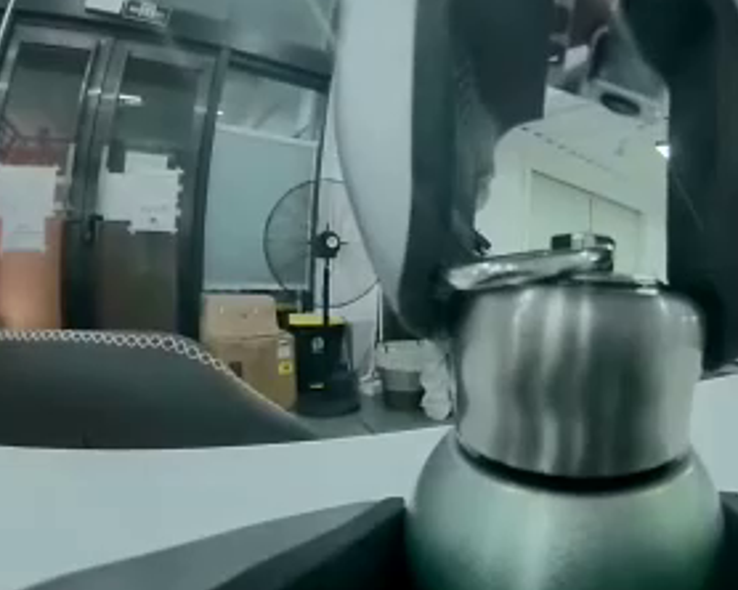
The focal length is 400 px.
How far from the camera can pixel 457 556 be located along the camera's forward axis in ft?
0.23

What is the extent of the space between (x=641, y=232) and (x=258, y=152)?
435.9cm

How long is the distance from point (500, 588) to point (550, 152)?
4.76 metres

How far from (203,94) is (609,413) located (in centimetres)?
356.5

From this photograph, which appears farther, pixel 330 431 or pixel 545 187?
pixel 545 187

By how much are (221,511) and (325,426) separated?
2.22 m

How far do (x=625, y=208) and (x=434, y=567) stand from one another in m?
5.34

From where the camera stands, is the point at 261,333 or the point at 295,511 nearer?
the point at 295,511

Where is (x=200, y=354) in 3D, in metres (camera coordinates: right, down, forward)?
(-0.141, 0.047, 0.354)

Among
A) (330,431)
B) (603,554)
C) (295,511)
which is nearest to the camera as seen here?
(603,554)

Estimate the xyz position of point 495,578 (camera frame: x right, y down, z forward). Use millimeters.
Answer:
(19, 53, 63)

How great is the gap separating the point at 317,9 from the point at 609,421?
13.375ft

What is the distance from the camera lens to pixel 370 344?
3082mm

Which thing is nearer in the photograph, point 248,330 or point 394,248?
point 394,248

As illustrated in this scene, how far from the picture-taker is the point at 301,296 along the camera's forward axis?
3.52m

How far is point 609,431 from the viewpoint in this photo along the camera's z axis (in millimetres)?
55

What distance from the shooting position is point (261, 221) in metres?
3.35

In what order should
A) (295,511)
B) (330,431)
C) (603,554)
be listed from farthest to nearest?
(330,431), (295,511), (603,554)

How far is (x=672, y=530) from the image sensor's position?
0.169ft

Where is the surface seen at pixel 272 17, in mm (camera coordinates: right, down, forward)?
(-939, -2186, 3133)

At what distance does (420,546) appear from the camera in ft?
0.26

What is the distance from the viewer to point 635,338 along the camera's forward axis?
52mm

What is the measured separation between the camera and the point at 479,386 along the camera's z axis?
7.1 centimetres
